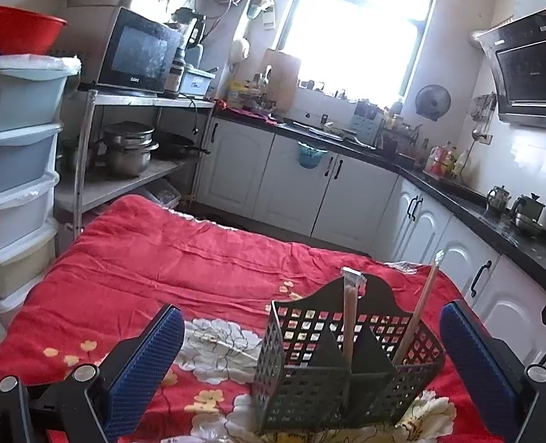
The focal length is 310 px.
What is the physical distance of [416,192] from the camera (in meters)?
1.531

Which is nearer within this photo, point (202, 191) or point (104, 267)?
point (104, 267)

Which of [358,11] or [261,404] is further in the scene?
[358,11]

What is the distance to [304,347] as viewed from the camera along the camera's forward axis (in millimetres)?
316

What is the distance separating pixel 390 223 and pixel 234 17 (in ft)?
5.834

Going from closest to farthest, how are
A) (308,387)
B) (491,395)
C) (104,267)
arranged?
(491,395) < (308,387) < (104,267)

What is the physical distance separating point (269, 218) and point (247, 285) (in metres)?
1.604

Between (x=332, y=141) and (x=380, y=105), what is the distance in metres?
0.777

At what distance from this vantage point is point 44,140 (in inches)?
26.63

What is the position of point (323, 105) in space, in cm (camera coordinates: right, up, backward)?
(38.0, 91.4, -233.2)

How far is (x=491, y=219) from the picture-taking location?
3.172 feet

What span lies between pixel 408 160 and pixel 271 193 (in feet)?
3.261

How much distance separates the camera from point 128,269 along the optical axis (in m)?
0.438

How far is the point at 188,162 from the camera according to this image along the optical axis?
179.5cm

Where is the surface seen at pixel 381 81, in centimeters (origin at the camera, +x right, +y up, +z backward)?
(86.1, 115.0, -227.2)

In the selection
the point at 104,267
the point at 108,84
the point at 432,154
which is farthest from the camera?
the point at 432,154

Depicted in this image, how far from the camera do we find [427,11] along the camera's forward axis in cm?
202.6

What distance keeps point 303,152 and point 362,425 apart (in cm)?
167.6

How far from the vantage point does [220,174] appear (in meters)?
2.025

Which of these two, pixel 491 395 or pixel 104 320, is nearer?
pixel 491 395

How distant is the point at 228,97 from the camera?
2284 mm

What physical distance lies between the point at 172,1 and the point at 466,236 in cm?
192.1

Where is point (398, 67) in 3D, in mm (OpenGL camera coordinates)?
(1003, 1278, -2218)
